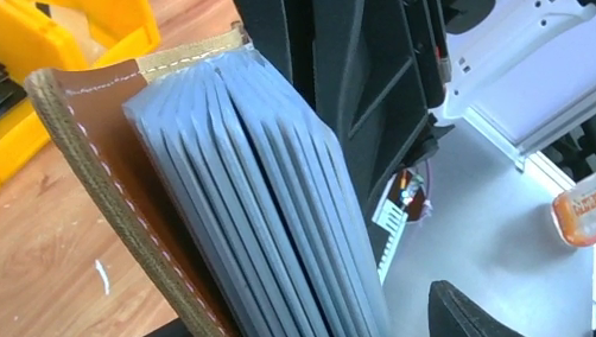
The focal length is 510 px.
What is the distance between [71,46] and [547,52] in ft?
2.234

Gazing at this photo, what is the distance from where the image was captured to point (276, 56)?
156mm

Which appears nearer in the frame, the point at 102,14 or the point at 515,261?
the point at 102,14

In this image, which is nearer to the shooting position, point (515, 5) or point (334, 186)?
point (334, 186)

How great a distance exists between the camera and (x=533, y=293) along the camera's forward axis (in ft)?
2.430

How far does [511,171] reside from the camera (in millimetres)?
879

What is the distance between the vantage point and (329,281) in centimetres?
8.1

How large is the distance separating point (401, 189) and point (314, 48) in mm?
582

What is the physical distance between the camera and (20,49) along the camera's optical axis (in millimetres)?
497

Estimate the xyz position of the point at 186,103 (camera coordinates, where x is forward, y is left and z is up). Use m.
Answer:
(0.081, 0.017, 0.010)

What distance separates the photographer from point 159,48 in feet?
2.081

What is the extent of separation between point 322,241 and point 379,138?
107 millimetres

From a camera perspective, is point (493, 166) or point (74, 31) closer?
point (74, 31)

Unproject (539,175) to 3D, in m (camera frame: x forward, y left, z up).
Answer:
(0.920, -0.452, -0.011)

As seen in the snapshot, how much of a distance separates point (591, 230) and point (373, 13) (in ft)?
2.610

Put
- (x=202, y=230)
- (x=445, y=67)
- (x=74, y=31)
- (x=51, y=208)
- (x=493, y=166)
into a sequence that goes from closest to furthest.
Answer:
(x=202, y=230), (x=445, y=67), (x=51, y=208), (x=74, y=31), (x=493, y=166)

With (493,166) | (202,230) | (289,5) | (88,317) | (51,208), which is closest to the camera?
(202,230)

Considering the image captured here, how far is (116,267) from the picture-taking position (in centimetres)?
47.7

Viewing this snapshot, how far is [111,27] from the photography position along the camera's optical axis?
23.64 inches

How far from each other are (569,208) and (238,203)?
88.6 cm

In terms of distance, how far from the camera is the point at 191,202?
0.076 meters

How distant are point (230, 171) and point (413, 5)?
12.6cm

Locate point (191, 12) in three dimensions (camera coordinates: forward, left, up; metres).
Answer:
(0.694, 0.135, 0.200)
